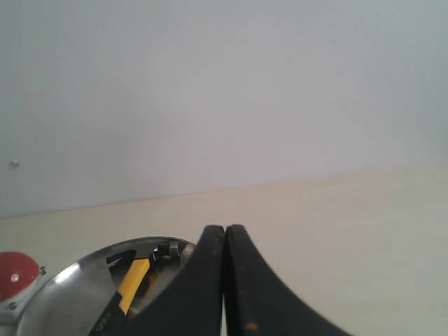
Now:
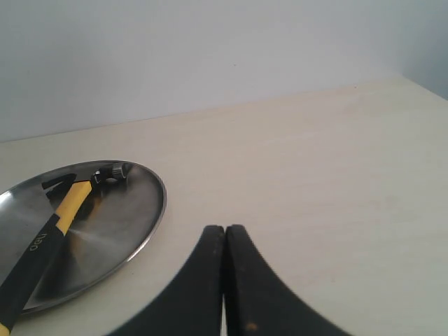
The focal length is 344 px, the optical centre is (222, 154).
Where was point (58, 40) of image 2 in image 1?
[128, 125]
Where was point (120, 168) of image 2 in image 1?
[176, 246]
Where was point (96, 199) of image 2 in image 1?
[152, 275]
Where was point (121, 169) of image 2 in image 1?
[177, 247]
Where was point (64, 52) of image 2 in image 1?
[132, 135]
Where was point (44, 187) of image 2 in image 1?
[108, 262]
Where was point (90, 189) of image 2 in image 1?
[148, 267]
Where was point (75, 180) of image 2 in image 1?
[135, 256]
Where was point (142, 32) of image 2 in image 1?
[200, 118]
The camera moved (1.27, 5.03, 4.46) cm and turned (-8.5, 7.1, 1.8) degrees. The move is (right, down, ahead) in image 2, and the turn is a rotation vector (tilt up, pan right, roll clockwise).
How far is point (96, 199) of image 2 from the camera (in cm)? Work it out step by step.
In image 1: (152, 275)
Lens distortion: small
Corrected for the turn = (152, 275) rotated by (8.5, -7.1, -1.8) degrees = (113, 226)
Disparity in y = 226 - 199 = 27 px
Pixels from centre = 226 - 154 = 72 px
Depth = (focal length * move down - pixels from centre * move ahead) / disparity = (344 * 5.03 - 72 * 4.46) / 27 = (1730.32 - 321.12) / 27 = 1409.2 / 27 = 52.2 cm
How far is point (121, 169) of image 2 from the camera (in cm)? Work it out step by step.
In image 1: (177, 247)
Lens distortion: small
Corrected for the turn = (177, 247) rotated by (8.5, -7.1, -1.8) degrees = (137, 197)
Disparity in y = 197 - 169 = 28 px
Pixels from centre = 197 - 154 = 43 px
Depth = (focal length * move down - pixels from centre * move ahead) / disparity = (344 * 5.03 - 43 * 4.46) / 28 = (1730.32 - 191.78) / 28 = 1538.54 / 28 = 54.9 cm
